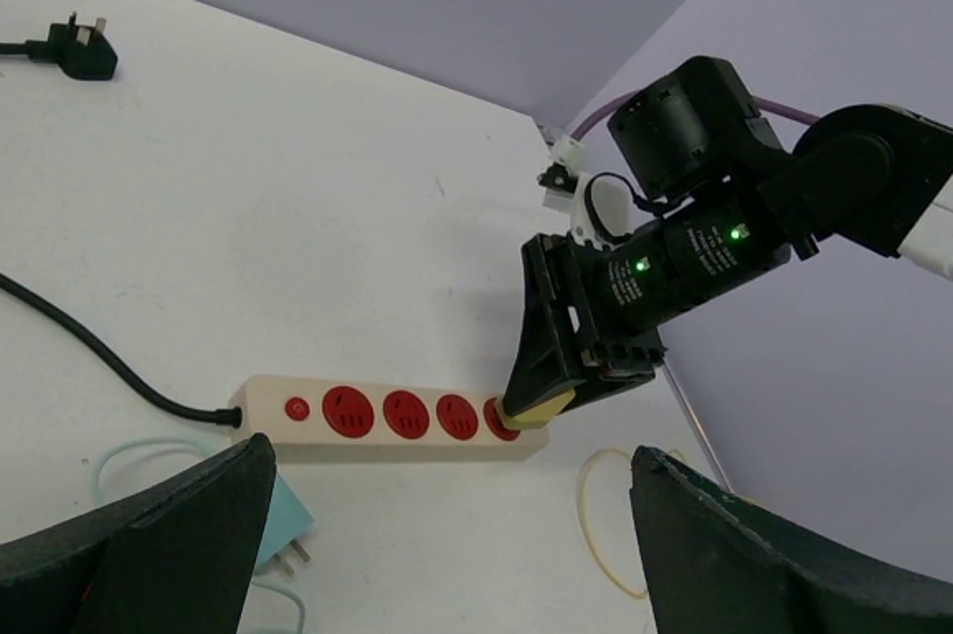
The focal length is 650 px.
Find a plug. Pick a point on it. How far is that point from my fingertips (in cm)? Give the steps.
Where the fingertips would meet: pixel (451, 457), depth ≈ 14.9 cm
Plug: pixel (73, 45), depth ≈ 43.4 cm
Ahead = object depth - fingertip depth = 43.4 - 14.9 = 28.5 cm
Right of the fingertips ≈ -26.8 cm
Down from the fingertips ≈ -24.5 cm
Distance = √(ahead² + right² + down²) = √(28.5² + (-26.8)² + (-24.5)²) = 46.2 cm
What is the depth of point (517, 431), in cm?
50.5
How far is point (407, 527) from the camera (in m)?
0.437
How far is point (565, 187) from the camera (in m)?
0.447
